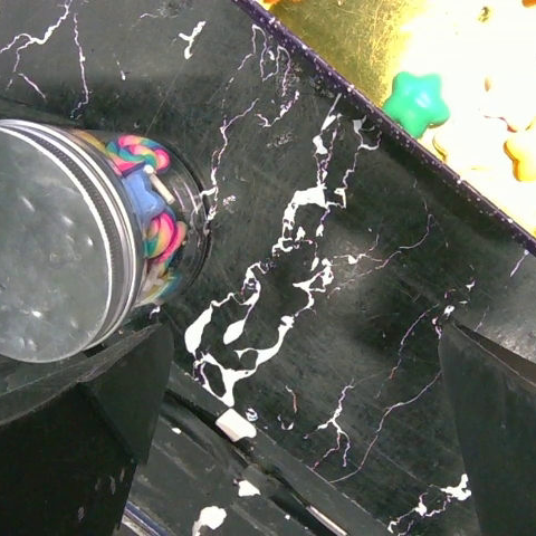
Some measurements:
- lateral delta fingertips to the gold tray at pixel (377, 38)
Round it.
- right by 3 centimeters
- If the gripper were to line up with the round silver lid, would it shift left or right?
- left
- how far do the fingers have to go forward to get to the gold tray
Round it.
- 10 centimeters
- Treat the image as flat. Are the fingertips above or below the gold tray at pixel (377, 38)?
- below
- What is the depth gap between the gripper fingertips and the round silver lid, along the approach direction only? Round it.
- 3 centimeters
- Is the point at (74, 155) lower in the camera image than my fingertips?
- no
